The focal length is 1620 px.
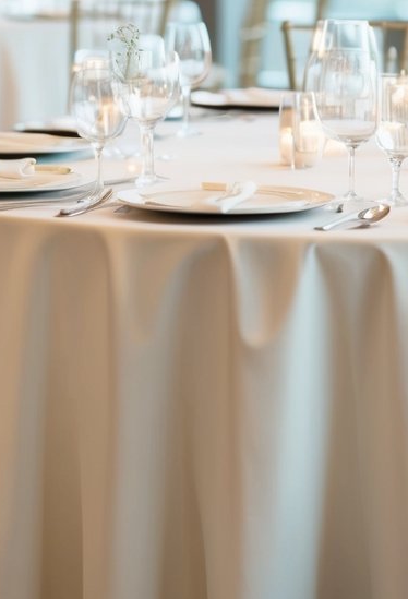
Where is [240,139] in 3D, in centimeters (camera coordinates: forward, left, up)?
(350, -8, 35)

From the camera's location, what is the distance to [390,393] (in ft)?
7.88

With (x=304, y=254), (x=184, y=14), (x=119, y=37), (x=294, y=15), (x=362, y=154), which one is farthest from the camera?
(x=294, y=15)

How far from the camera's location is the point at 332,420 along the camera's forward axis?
2.46 meters

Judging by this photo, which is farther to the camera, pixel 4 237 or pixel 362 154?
pixel 362 154

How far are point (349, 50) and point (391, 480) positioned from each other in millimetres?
684

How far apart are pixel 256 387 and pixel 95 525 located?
358 millimetres

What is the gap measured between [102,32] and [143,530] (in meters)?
3.97

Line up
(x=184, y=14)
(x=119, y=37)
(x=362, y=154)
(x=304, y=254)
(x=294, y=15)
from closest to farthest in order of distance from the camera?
(x=304, y=254), (x=119, y=37), (x=362, y=154), (x=184, y=14), (x=294, y=15)

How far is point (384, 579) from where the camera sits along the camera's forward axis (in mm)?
2457

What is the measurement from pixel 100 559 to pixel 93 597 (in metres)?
0.06

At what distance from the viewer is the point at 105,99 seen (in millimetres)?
2762

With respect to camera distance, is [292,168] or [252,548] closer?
[252,548]

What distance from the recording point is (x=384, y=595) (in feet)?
8.07

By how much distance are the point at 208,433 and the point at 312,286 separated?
29cm

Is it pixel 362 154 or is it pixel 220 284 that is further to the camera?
pixel 362 154

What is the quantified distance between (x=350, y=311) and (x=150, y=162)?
2.09 ft

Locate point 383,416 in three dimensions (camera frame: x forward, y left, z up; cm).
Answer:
(242, -27, -17)

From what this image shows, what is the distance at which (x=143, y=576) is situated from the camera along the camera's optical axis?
99.1 inches

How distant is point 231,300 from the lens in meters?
2.38

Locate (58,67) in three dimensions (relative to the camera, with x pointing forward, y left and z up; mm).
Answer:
(6230, 564, 899)

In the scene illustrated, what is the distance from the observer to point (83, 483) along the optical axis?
2548 mm

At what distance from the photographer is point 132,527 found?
98.5 inches
